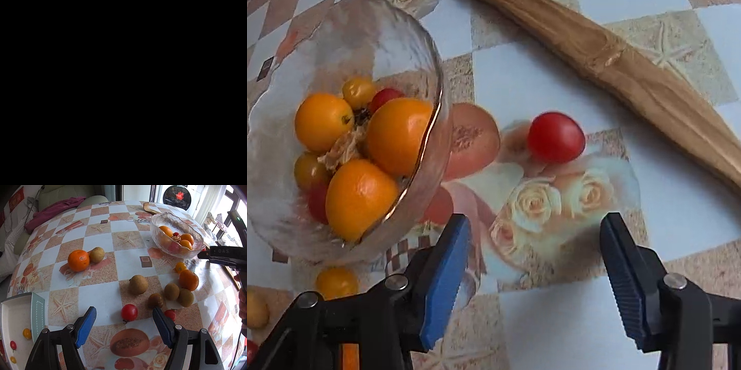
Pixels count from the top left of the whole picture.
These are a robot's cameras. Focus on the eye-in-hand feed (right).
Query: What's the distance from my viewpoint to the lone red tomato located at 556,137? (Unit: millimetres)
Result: around 126 millimetres
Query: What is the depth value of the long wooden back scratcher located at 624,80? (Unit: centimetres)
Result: around 13.8 centimetres
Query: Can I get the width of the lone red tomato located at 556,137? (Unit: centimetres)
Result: around 2.4 centimetres
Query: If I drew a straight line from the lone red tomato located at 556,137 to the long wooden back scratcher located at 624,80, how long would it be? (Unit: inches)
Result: around 1.7 inches
